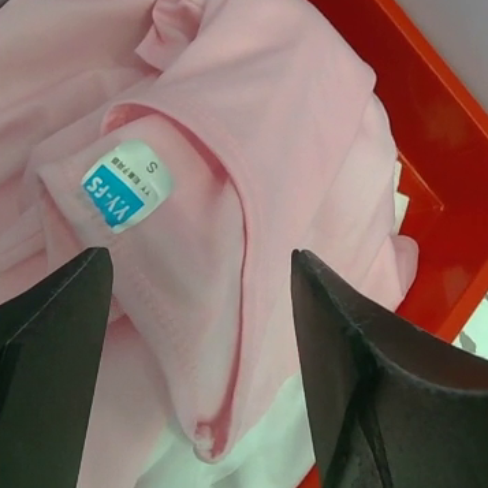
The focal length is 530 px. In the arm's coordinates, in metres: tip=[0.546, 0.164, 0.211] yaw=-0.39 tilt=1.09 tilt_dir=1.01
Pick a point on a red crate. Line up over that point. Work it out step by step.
Red crate: at (473, 192)
Going straight down, the gripper lands at: (152, 270)
Offset right in the image ≈ 0.246 m
Offset up in the image ≈ 0.063 m
Image right, in the arm's axes = (cos(yaw), sin(yaw)) = (cos(-0.39), sin(-0.39)) = (0.925, -0.380)
Image up, in the arm's axes = (-sin(yaw), cos(yaw)) = (0.380, 0.925)
Move = offset right × image right + offset up × image up = 0.246 × (0.925, -0.380) + 0.063 × (0.380, 0.925) = (0.251, -0.035) m
Goal = tip + move = (0.546, 0.164) + (0.251, -0.035) = (0.797, 0.129) m
Length of the move = √(0.251² + (-0.035)²) = 0.253 m
Lined up before the move (within 0.02 m)? 0.253 ≥ 0.02, so no
